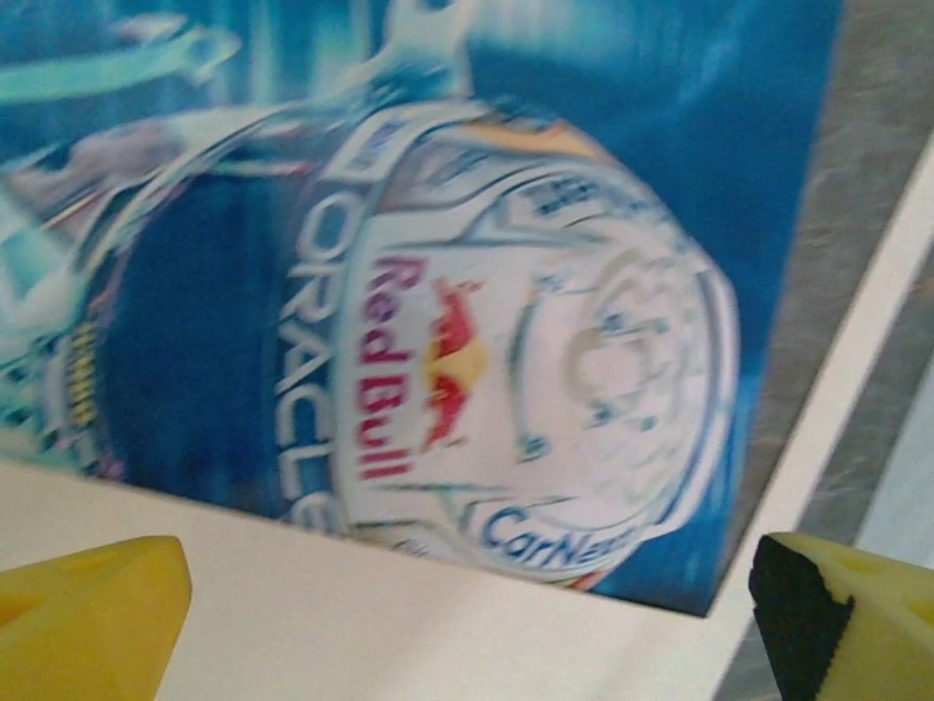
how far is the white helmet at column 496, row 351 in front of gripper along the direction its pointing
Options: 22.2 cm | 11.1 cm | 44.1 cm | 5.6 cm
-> 5.6 cm
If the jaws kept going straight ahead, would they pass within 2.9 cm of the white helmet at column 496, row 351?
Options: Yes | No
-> Yes
